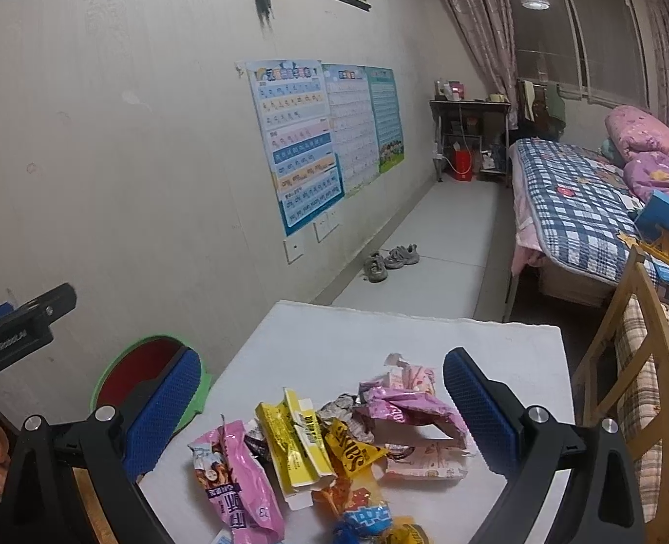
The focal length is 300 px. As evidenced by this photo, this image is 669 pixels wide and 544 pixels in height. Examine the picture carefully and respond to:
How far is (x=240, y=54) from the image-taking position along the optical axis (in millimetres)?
649

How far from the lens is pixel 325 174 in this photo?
1098mm

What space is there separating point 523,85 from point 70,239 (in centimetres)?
299.9

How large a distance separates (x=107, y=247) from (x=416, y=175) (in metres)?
1.940

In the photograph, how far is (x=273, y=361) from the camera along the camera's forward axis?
459 millimetres

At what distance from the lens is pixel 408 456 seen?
27.5 cm

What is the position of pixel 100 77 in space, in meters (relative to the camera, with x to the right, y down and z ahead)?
(-0.475, -0.399, 0.369)

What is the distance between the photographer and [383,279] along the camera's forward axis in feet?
4.429

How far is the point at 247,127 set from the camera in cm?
74.7

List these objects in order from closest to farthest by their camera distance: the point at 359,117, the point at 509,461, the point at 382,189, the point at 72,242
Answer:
the point at 509,461 → the point at 72,242 → the point at 359,117 → the point at 382,189

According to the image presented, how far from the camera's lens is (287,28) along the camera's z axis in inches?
29.73

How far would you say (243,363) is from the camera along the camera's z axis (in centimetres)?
46.2

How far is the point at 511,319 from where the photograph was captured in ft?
2.154

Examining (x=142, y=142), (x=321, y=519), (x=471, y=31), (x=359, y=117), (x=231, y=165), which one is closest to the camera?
(x=321, y=519)

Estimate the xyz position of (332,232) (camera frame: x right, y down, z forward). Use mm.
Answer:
(-8, -160, 1215)

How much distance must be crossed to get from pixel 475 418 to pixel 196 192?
2.432 feet

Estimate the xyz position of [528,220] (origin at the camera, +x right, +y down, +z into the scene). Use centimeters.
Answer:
(52.3, -13.6, 67.1)

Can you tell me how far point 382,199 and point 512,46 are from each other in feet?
6.433

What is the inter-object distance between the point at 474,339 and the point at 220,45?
89.7cm

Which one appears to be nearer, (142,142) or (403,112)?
(142,142)

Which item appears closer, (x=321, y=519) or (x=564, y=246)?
(x=321, y=519)

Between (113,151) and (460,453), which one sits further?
(113,151)

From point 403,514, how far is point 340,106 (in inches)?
50.29
